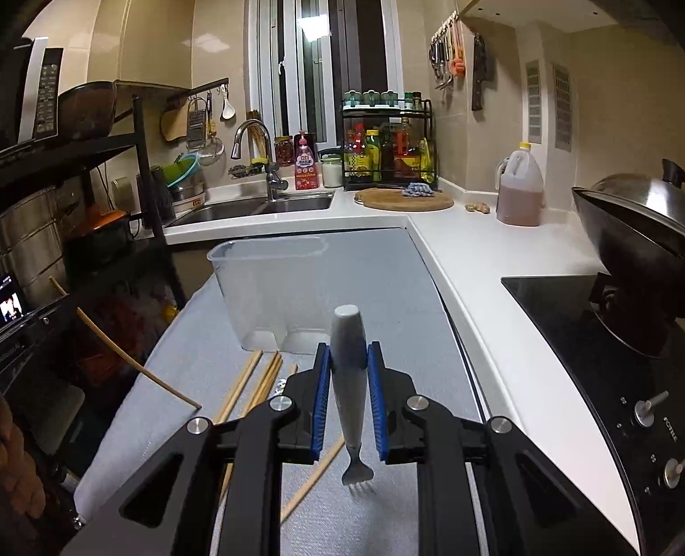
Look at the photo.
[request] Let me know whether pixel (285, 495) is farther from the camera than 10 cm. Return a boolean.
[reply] true
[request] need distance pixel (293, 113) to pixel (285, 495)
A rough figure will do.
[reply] They're about 149 cm apart.
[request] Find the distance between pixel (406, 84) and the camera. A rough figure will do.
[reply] Somewhere near 104 cm.
